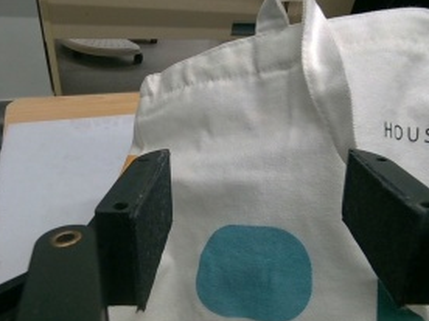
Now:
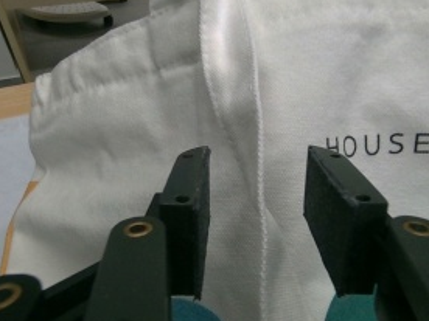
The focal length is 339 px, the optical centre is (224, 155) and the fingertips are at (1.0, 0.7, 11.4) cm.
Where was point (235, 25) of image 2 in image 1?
[325, 44]
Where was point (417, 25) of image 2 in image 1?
out of view
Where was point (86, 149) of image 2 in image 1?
[187, 129]
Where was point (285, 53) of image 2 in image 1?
[358, 64]
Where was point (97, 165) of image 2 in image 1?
[196, 141]
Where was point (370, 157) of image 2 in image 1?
[411, 142]
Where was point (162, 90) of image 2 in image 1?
[260, 87]
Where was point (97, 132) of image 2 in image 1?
[201, 115]
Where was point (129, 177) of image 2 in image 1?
[226, 149]
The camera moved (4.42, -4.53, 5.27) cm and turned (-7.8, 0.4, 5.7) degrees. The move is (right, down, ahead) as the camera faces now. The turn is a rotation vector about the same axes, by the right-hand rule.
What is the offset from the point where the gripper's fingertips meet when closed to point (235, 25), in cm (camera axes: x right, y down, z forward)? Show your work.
Match in image 1: (325, 44)
Lens distortion: small
With the camera's turn undone = (325, 44) rotated by (7.8, -0.4, -5.7) degrees = (314, -20)
Disparity in x = 314 - 235 = 79 px
Pixels from centre = 314 - 224 = 90 px
Depth = (focal length * move right - pixels from centre * move ahead) / disparity = (339 * 4.42 - 90 * 5.27) / 79 = (1498.38 - 474.3) / 79 = 1024.08 / 79 = 13.0 cm
Right of the camera = (x - centre x) * depth / focal length = (235 - 224) * 13.0 / 339 = 0.4 cm
Down from the camera = (y - centre y) * depth / focal length = (25 - 155) * 13.0 / 339 = -5.0 cm
From the fingertips = (right, down, depth) - fingertips = (0.4, -5.0, 13.0) - (1.0, 0.7, 11.4) = (-0.6, -5.7, 1.6) cm
Between the fingers? no
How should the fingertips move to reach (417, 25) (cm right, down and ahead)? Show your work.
Match in image 1: out of view, so can't triangulate
Estimated depth ~ 13.6 cm
Right of the camera = (x - centre x) * depth / focal length = (417 - 224) * 13.6 / 339 = 7.7 cm
Down from the camera = (y - centre y) * depth / focal length = (25 - 155) * 13.6 / 339 = -5.2 cm
From the fingertips = (right, down, depth) - fingertips = (7.7, -5.2, 13.6) - (1.0, 0.7, 11.4) = (6.7, -5.9, 2.2) cm
Between the fingers? no
